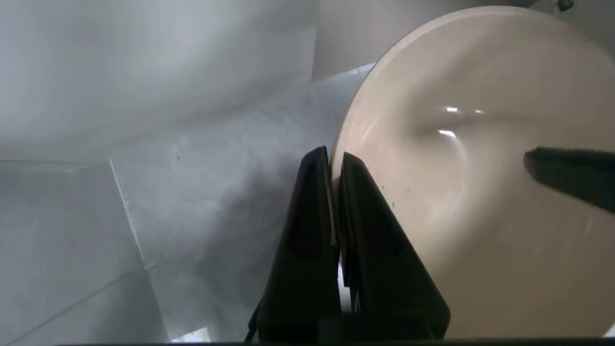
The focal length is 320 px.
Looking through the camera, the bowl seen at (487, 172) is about 17 centimetres away.
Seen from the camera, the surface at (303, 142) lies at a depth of 66 centimetres.
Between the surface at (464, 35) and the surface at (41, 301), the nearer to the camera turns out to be the surface at (464, 35).
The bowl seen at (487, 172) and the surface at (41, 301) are 54 centimetres apart.
